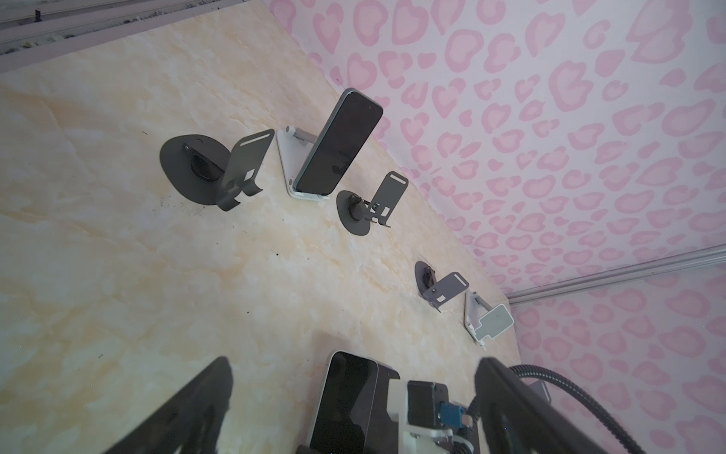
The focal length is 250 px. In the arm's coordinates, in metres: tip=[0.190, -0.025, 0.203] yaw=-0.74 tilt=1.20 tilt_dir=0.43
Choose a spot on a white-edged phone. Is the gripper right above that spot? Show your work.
White-edged phone: pixel (345, 401)
Spot straight below the gripper: (183, 391)
Offset right in the image ≈ 0.177 m
Offset up in the image ≈ -0.009 m
Image right, in the arm's axes = (cos(yaw), sin(yaw)) = (cos(-0.74), sin(-0.74)) = (0.738, -0.674)
Image up, in the arm's axes = (-sin(yaw), cos(yaw)) = (0.674, 0.738)
Move = offset right × image right + offset up × image up = 0.177 × (0.738, -0.674) + (-0.009) × (0.674, 0.738) = (0.125, -0.126) m
New position = tip + move = (0.190, -0.025) + (0.125, -0.126) = (0.315, -0.151) m
Distance to move = √(0.125² + (-0.126)²) = 0.177 m
Lined up (within 0.02 m)? 0.177 ≥ 0.02, so no
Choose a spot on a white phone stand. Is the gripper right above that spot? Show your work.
White phone stand: pixel (286, 157)
Spot straight below the gripper: (183, 391)
Offset right in the image ≈ 0.047 m
Offset up in the image ≈ 0.281 m
Image right, in the arm's axes = (cos(yaw), sin(yaw)) = (cos(-0.74), sin(-0.74)) = (0.738, -0.674)
Image up, in the arm's axes = (-sin(yaw), cos(yaw)) = (0.674, 0.738)
Move = offset right × image right + offset up × image up = 0.047 × (0.738, -0.674) + 0.281 × (0.674, 0.738) = (0.224, 0.176) m
New position = tip + move = (0.190, -0.025) + (0.224, 0.176) = (0.414, 0.151) m
Distance to move = √(0.224² + 0.176²) = 0.285 m
Lined up (within 0.02 m)? 0.285 ≥ 0.02, so no
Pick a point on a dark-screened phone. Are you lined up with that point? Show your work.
Dark-screened phone: pixel (337, 145)
Spot straight below the gripper: (183, 391)
Offset right in the image ≈ 0.074 m
Offset up in the image ≈ 0.257 m
Image right, in the arm's axes = (cos(yaw), sin(yaw)) = (cos(-0.74), sin(-0.74)) = (0.738, -0.674)
Image up, in the arm's axes = (-sin(yaw), cos(yaw)) = (0.674, 0.738)
Move = offset right × image right + offset up × image up = 0.074 × (0.738, -0.674) + 0.257 × (0.674, 0.738) = (0.228, 0.140) m
New position = tip + move = (0.190, -0.025) + (0.228, 0.140) = (0.418, 0.115) m
Distance to move = √(0.228² + 0.140²) = 0.268 m
Lined up (within 0.02 m)? 0.268 ≥ 0.02, so no
